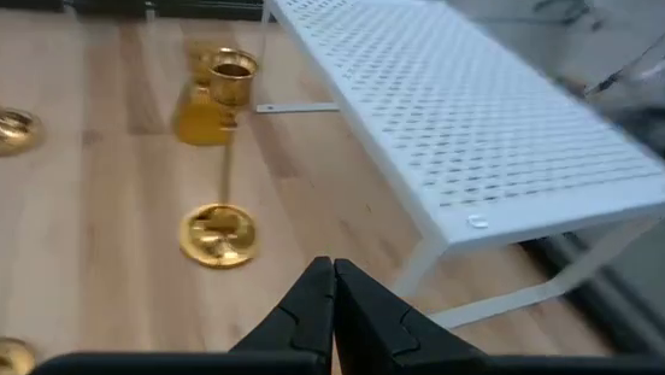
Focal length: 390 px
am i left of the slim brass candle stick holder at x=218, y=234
No
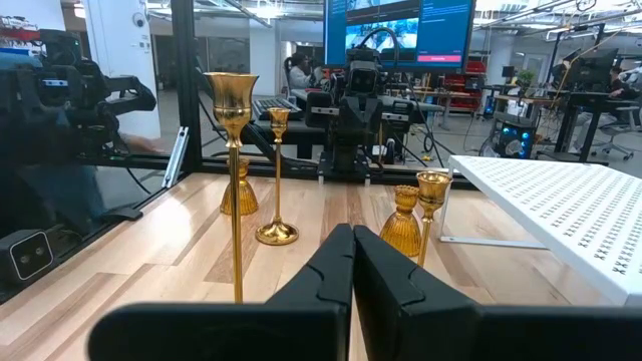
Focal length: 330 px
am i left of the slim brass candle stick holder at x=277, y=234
No
